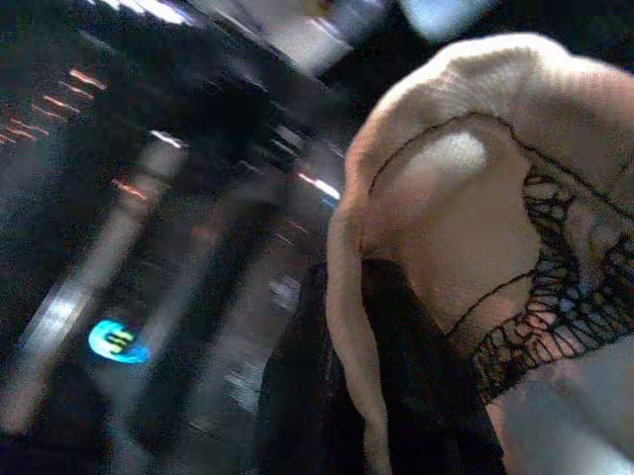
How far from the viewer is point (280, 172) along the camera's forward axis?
0.365 meters

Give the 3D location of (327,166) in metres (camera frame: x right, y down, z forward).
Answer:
(0.007, -0.067, 0.389)

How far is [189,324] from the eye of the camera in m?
0.332

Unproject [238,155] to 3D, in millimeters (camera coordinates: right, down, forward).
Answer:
(-69, -68, 343)

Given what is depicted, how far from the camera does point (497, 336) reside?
0.285ft

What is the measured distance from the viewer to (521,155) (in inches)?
2.80

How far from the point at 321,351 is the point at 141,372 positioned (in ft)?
0.997

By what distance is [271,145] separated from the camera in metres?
0.359

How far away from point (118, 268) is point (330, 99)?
240 millimetres

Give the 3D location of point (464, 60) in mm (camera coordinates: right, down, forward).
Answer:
(21, -26, 60)

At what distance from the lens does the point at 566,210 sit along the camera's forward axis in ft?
0.236

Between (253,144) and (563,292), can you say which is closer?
(563,292)

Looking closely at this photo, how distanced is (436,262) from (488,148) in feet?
0.085

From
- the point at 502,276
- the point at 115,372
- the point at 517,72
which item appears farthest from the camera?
the point at 115,372

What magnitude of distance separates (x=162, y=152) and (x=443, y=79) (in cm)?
28.9

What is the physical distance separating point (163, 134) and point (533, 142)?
0.297 m

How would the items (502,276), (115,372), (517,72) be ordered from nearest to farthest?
(517,72) → (502,276) → (115,372)

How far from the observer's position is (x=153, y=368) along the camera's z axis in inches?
12.60

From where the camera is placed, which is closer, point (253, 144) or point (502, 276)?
point (502, 276)

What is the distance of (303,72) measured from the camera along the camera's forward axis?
0.377 meters

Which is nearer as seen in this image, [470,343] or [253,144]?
[470,343]

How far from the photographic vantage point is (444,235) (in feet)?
0.275
